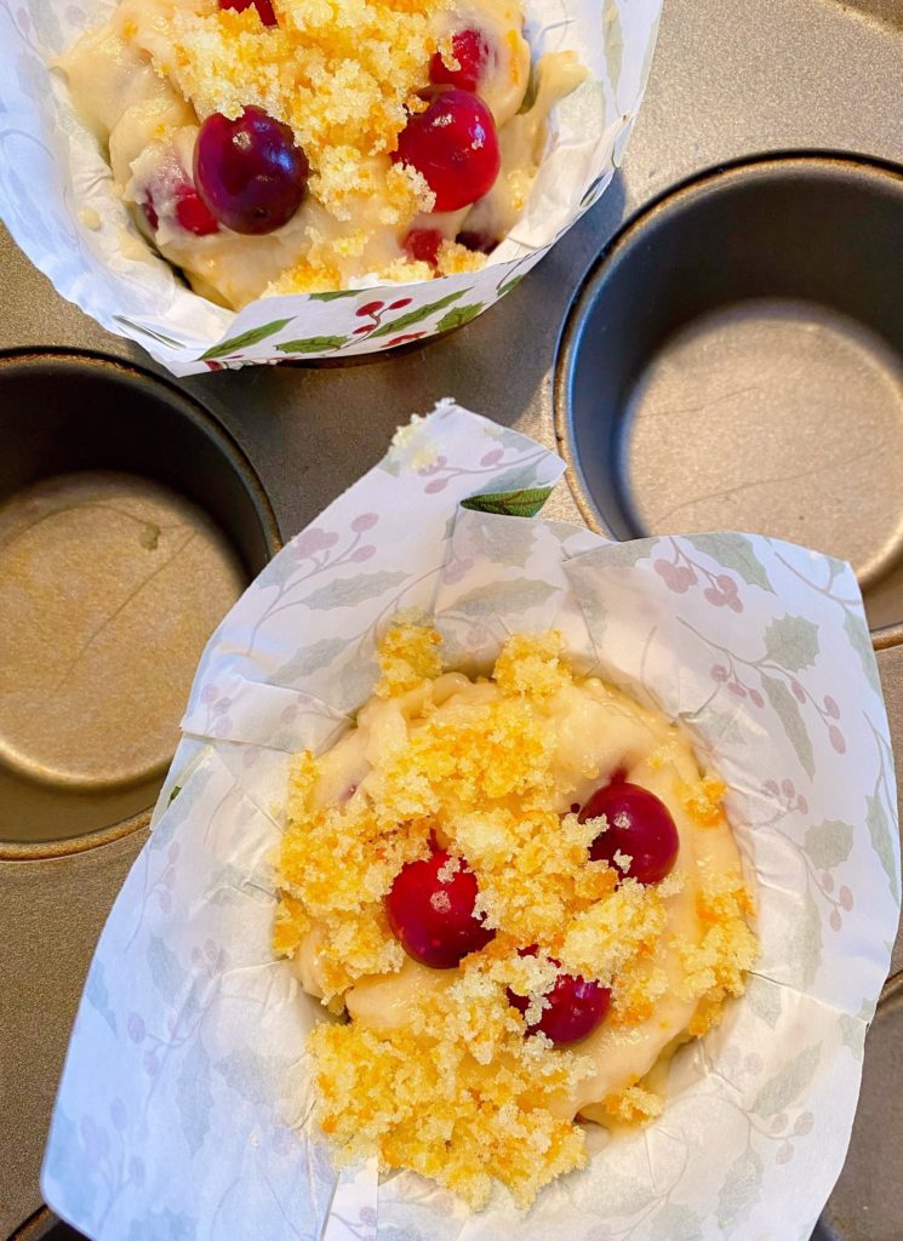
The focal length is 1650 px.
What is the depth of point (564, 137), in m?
0.214
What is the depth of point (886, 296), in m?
0.248
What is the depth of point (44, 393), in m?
0.234
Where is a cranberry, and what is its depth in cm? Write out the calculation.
Pixel: (250, 170)
Endpoints: (217, 112), (276, 227)
Span in pixels = √((276 − 217)² + (227 − 112)²) = 129 px
Physical span ≈ 1.6 cm
Depth = focal length × physical span ÷ span in pixels = 1650 × 1.6 ÷ 129 = 20.5 cm
